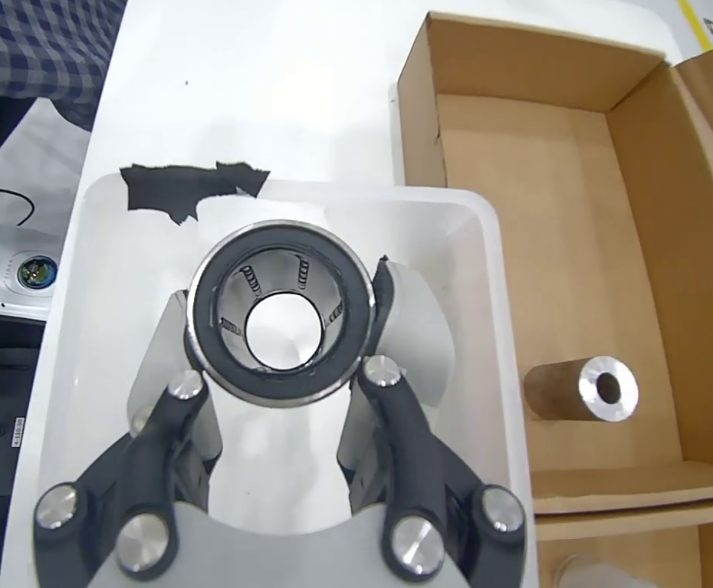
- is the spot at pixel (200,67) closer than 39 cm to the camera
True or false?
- True
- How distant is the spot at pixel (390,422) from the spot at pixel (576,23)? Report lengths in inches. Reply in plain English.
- Going straight from the spot at pixel (576,23) to the spot at pixel (390,422) covers 19.6 in.
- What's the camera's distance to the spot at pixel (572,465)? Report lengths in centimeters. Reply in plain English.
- From the viewpoint of this photo, the spot at pixel (572,465) is 26.2 cm away.
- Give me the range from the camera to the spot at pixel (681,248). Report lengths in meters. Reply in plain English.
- The distance from the camera to the spot at pixel (681,248) is 0.297 m.
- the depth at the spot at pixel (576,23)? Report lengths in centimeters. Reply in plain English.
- In this image, the depth of the spot at pixel (576,23) is roughly 39.5 cm.
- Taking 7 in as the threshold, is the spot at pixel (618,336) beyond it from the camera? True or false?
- True
